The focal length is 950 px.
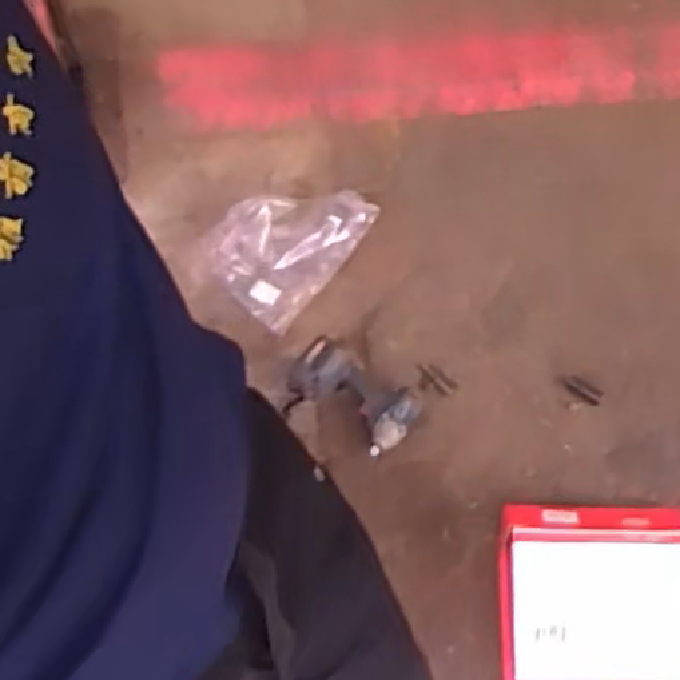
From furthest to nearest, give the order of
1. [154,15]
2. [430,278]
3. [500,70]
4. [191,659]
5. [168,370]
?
1. [154,15]
2. [500,70]
3. [430,278]
4. [191,659]
5. [168,370]

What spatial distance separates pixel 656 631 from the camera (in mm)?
1446

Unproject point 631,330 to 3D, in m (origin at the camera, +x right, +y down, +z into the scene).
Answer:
(0.585, -0.019, 1.846)

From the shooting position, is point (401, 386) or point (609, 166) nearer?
point (401, 386)

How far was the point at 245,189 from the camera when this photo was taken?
2.000 metres

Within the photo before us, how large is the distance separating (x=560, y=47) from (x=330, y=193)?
2.291ft

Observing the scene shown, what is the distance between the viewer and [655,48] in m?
2.152

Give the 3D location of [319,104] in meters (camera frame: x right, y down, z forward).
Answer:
(-0.041, -0.522, 2.095)

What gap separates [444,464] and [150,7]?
1.392 metres

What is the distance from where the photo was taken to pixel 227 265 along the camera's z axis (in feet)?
6.358

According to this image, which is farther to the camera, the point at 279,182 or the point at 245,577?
the point at 279,182

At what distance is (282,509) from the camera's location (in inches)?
29.02

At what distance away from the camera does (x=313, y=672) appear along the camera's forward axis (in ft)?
2.623

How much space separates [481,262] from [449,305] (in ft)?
0.411

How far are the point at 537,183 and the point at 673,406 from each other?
22.57 inches

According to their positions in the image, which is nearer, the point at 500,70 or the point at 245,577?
the point at 245,577

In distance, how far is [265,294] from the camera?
75.29 inches

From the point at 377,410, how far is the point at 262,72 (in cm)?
88.3

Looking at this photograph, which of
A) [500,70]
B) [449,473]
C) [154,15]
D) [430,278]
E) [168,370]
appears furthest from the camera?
[154,15]

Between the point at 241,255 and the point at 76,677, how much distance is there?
153.5 cm

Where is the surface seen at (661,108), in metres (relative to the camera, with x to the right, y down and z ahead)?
(0.739, -0.532, 2.081)

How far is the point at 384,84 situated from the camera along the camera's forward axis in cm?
211.5

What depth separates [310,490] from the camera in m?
0.745
